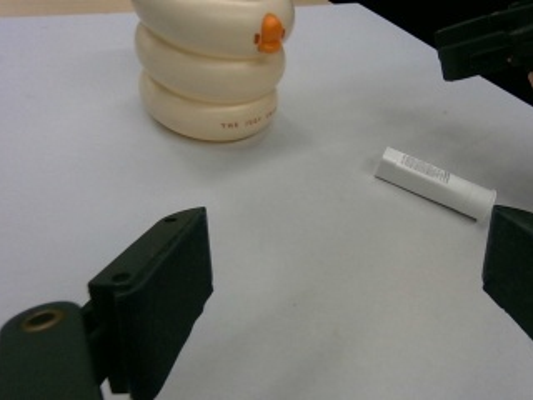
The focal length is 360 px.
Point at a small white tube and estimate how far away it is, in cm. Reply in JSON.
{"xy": [403, 170], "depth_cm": 27.8}
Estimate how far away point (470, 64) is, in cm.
23.9
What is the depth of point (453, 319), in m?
0.215
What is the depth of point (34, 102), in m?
0.251
